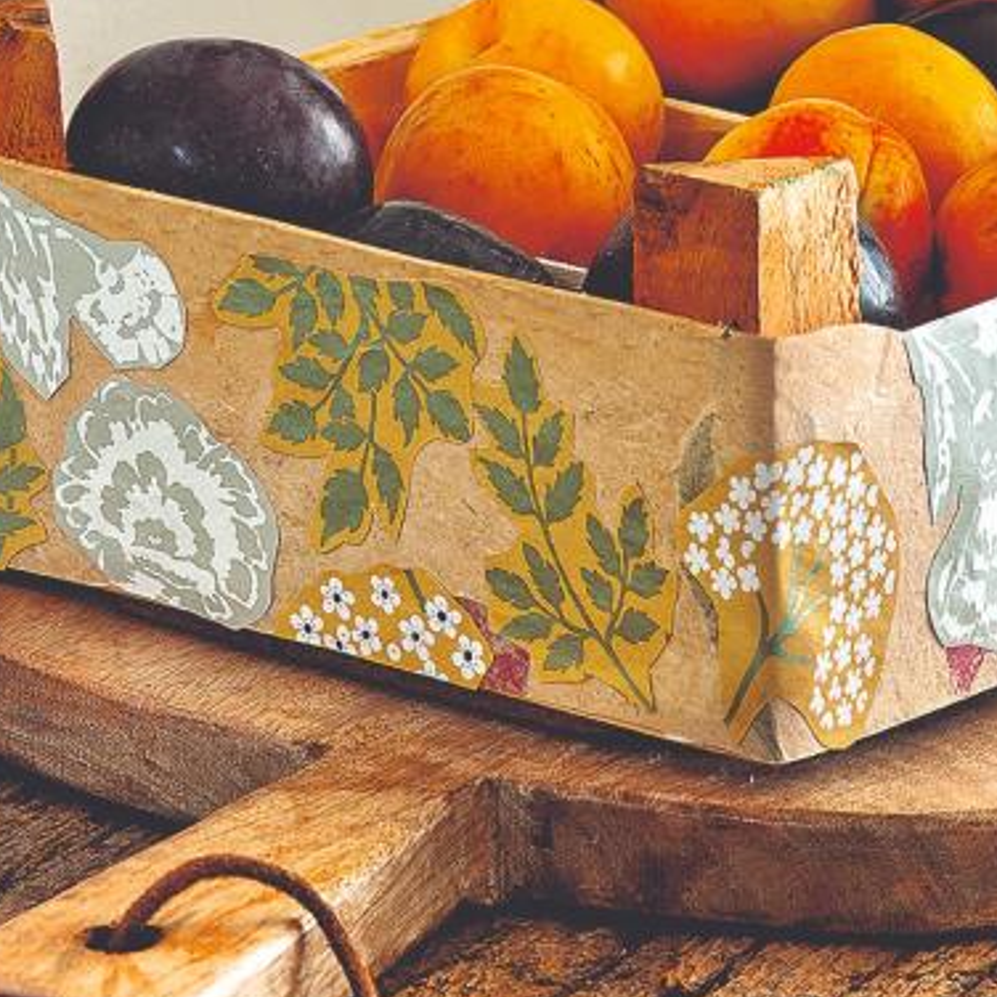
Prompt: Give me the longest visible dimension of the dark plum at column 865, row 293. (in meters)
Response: It measures roughly 0.057 meters.

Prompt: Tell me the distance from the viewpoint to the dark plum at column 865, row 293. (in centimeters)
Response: 98.1 centimeters, roughly.

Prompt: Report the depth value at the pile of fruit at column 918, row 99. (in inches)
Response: The depth is 42.0 inches.

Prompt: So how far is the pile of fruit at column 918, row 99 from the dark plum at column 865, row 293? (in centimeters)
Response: approx 9.2 centimeters

